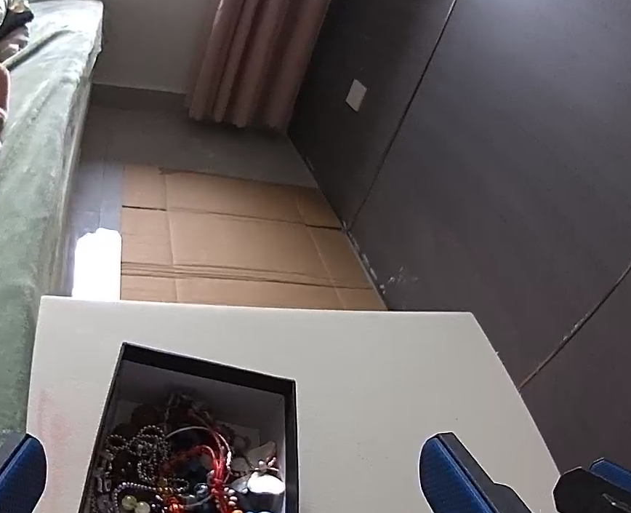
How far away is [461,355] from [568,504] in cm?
30.4

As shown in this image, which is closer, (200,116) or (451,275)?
(451,275)

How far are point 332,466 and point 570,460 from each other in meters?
0.605

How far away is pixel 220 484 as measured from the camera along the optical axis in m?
0.197

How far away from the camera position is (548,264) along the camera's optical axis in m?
0.753

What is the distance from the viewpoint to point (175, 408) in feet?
0.776

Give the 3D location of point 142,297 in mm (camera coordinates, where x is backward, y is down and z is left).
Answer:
(-896, 84, 366)

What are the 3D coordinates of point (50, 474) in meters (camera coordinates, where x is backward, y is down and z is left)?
(-0.195, 0.120, 0.144)

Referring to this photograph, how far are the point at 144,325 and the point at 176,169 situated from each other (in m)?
1.126

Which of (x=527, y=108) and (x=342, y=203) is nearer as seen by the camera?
(x=527, y=108)

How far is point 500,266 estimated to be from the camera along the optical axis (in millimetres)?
855

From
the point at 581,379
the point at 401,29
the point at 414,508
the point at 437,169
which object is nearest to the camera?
the point at 414,508

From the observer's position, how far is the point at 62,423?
22.2cm

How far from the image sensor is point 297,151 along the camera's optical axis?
1.742 metres

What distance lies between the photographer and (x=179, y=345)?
12.11 inches

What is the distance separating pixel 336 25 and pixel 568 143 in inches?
42.29

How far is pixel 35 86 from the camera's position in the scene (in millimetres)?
557

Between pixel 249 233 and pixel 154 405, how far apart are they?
0.981 metres

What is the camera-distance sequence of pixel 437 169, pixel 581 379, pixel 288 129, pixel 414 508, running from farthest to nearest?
1. pixel 288 129
2. pixel 437 169
3. pixel 581 379
4. pixel 414 508

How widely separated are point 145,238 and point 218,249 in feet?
0.608

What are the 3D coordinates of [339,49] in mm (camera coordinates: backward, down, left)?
(-1485, -739, -110)

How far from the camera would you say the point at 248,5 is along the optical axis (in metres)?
1.332

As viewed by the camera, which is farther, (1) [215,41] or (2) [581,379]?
(1) [215,41]
